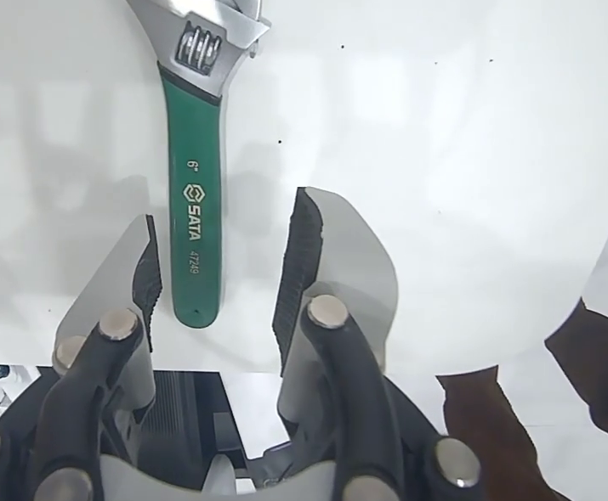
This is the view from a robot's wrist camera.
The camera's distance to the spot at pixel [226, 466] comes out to 0.748 metres.
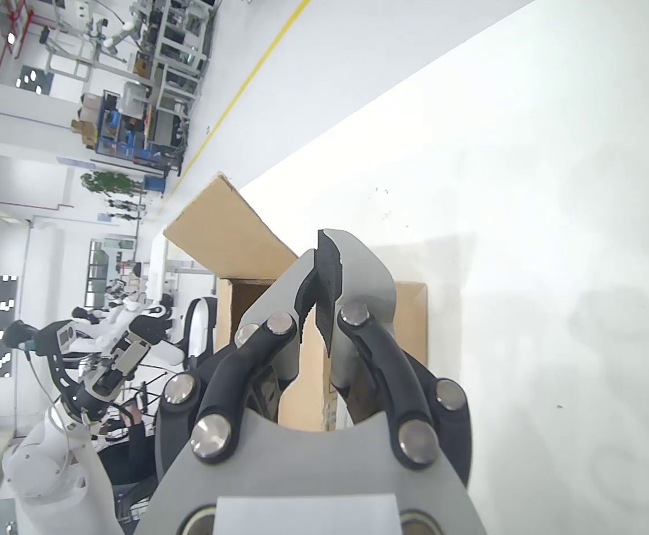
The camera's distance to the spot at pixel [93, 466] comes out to 0.409 metres.
